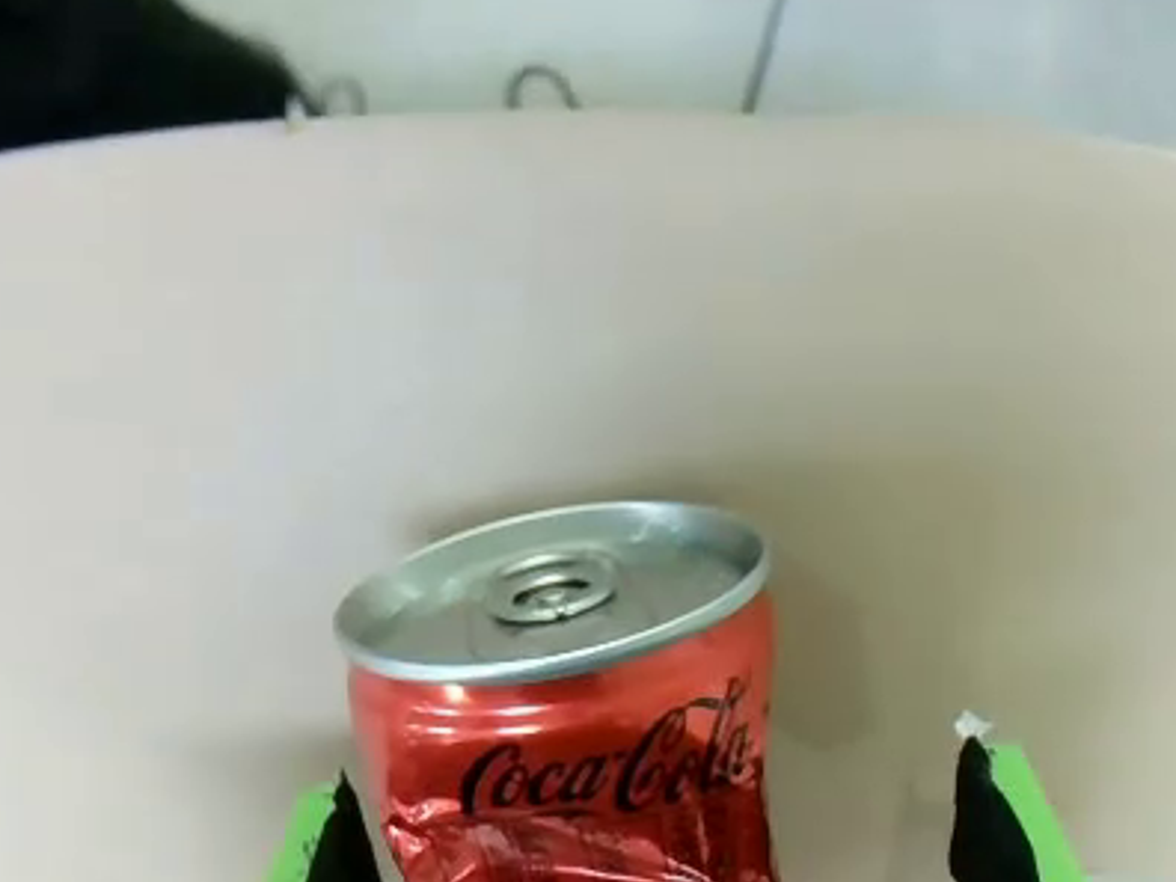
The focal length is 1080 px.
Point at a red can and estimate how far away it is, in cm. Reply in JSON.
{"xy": [562, 666], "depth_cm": 11.1}
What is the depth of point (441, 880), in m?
0.118
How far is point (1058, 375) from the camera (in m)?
0.138
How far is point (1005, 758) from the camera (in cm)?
12.9
